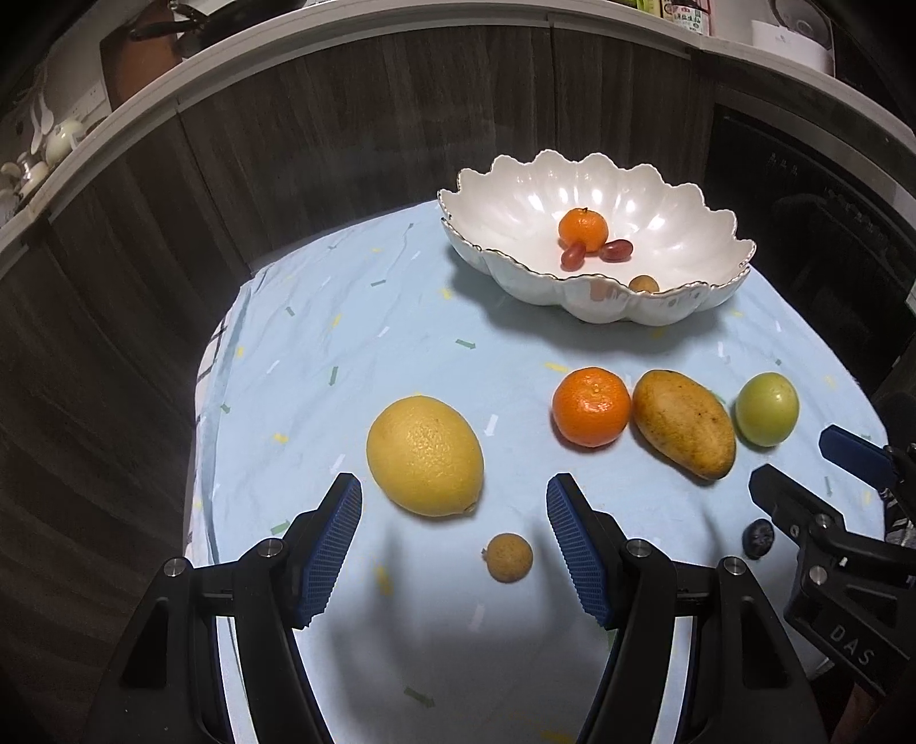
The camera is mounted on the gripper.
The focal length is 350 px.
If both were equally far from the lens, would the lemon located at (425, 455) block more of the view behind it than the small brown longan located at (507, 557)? Yes
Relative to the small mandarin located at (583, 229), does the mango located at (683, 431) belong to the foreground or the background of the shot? The foreground
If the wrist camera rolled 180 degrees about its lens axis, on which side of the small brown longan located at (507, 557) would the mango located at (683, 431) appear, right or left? Left
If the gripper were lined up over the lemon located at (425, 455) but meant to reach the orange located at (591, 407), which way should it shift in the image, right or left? Right
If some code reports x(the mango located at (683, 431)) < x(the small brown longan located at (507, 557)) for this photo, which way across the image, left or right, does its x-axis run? Left
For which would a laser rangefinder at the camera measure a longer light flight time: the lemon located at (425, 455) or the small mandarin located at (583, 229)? The small mandarin
